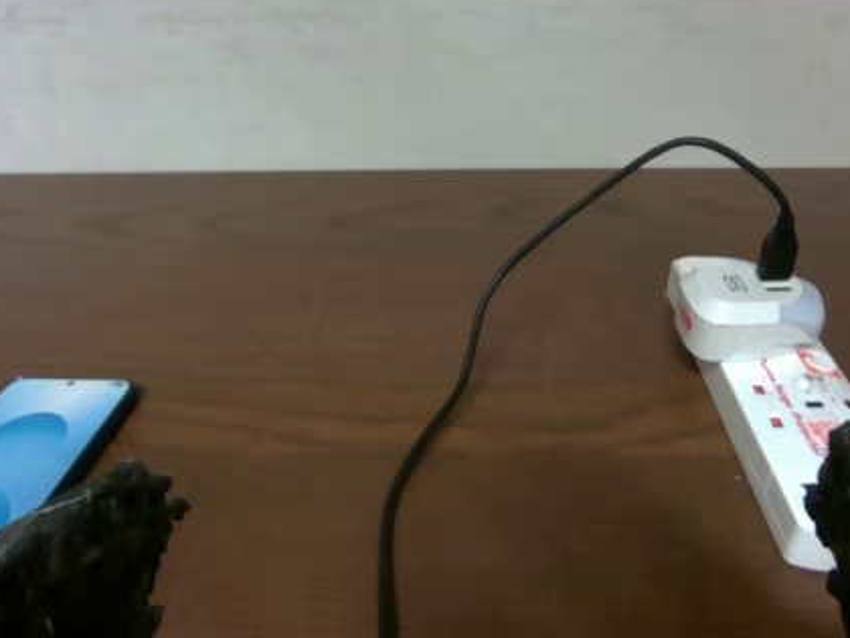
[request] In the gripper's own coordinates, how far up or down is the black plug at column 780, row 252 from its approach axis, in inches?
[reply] down: 2.3 in
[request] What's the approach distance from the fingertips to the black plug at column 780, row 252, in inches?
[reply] around 9.2 in
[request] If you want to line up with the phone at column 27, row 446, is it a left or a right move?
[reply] left
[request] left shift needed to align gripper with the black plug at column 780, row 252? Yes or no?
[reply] no
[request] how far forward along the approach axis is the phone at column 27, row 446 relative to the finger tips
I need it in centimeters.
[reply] around 17.7 cm
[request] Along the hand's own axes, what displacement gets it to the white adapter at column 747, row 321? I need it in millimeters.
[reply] right: 135 mm, down: 85 mm and forward: 212 mm
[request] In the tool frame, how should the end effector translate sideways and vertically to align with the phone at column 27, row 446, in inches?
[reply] left: 8.5 in and down: 5.4 in
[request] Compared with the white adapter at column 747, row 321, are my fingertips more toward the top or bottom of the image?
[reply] bottom
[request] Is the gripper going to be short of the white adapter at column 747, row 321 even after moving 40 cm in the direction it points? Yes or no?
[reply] no
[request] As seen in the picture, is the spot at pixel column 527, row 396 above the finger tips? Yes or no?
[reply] yes
